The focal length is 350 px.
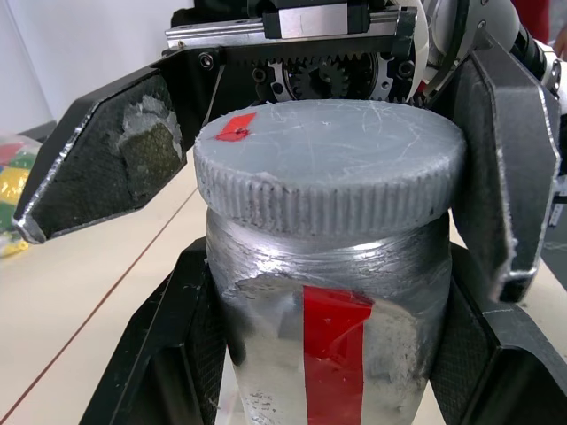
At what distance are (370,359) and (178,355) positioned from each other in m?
0.034

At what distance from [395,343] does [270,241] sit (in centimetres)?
3.0

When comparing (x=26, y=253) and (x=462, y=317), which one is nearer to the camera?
(x=462, y=317)

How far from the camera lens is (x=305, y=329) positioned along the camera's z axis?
0.062 meters

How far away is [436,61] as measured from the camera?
17.3 cm

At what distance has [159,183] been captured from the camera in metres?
0.082

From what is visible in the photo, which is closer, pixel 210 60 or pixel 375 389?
pixel 375 389

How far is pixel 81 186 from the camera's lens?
0.063 m

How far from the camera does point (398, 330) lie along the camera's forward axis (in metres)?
0.062

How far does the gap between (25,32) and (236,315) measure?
0.815m

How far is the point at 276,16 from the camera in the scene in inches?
3.60

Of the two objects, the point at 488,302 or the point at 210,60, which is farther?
the point at 210,60

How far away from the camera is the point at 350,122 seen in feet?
0.219

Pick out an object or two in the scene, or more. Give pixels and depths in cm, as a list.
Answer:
- jar (328,355): 6.4 cm

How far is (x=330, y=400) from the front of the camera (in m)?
0.070

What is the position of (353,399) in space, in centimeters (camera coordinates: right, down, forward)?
(1.4, 3.7, 6.9)

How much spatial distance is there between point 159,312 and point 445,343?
0.182 feet

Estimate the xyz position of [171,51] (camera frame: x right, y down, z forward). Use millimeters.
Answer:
(-32, -46, 98)
